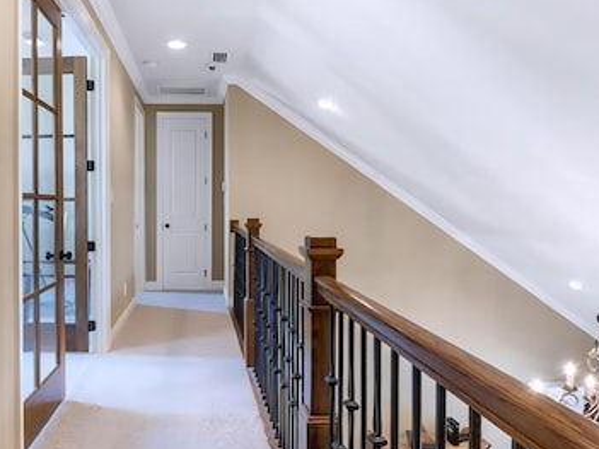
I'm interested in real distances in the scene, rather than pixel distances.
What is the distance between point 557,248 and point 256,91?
3.09 metres

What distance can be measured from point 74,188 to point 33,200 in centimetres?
132

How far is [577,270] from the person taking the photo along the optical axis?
477 cm

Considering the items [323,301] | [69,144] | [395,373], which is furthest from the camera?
[69,144]

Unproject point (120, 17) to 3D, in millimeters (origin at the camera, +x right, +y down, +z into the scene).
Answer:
(-1322, -1523, 3696)

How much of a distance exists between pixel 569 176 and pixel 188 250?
445 centimetres

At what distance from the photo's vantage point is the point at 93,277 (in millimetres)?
3746

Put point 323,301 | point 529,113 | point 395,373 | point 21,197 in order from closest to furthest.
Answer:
1. point 395,373
2. point 323,301
3. point 21,197
4. point 529,113

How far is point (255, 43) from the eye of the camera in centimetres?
435

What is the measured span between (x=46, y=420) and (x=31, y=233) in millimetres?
953

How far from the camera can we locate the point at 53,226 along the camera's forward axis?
8.52ft

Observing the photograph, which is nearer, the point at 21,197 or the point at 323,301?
the point at 323,301

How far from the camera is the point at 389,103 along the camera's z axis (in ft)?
12.6

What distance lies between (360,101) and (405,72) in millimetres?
822

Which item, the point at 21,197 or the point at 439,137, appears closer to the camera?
the point at 21,197

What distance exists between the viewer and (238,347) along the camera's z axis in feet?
13.3

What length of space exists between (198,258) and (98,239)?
2845mm

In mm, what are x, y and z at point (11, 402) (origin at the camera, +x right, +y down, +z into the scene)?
(-1076, 663, 1851)

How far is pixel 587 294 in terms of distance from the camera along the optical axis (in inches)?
205

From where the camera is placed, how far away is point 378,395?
3.98 ft

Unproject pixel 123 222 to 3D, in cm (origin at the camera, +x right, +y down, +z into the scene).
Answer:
(-168, -2, 483)

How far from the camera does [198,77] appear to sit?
552cm

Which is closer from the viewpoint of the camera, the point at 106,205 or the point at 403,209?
the point at 106,205
